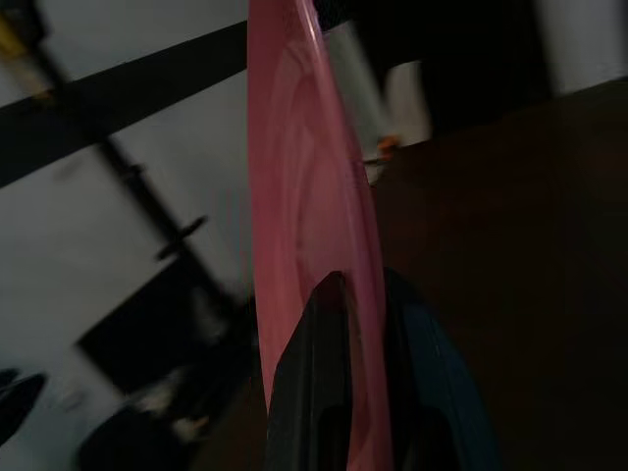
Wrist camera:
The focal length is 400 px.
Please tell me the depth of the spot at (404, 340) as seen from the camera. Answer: 7.4 centimetres
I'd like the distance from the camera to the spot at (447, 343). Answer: 7.6 centimetres
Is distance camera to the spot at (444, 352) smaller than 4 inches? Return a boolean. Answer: True
